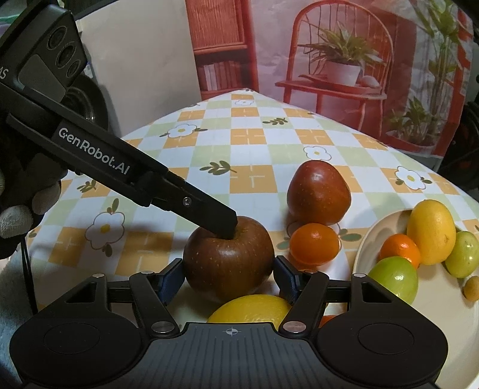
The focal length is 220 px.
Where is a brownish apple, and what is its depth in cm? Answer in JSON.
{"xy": [225, 270], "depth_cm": 11.7}
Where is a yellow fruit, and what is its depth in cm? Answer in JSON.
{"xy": [251, 308], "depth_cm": 10.5}
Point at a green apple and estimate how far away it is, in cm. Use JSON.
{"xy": [395, 273], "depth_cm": 11.9}
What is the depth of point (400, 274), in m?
0.117
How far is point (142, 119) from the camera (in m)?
1.151
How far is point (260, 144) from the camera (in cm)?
33.0
